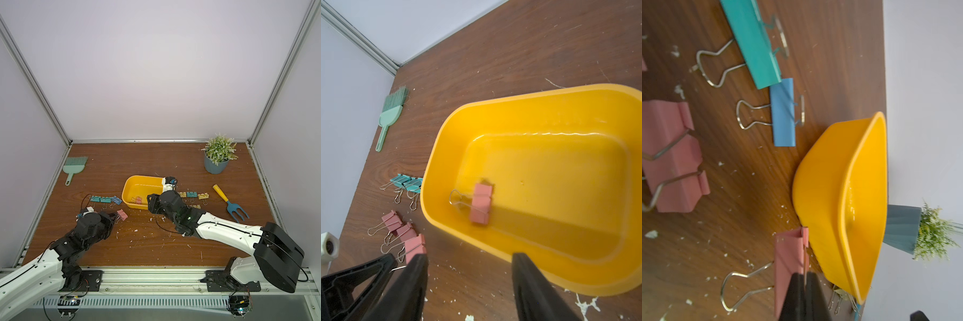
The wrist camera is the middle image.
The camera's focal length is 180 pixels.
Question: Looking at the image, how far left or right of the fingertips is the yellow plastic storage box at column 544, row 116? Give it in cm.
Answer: The sideways correction needed to align the end effector with the yellow plastic storage box at column 544, row 116 is 10.0 cm right.

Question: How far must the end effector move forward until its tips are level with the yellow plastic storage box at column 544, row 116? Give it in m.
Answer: The forward offset of the yellow plastic storage box at column 544, row 116 from the gripper's fingertips along the tool axis is 0.159 m.

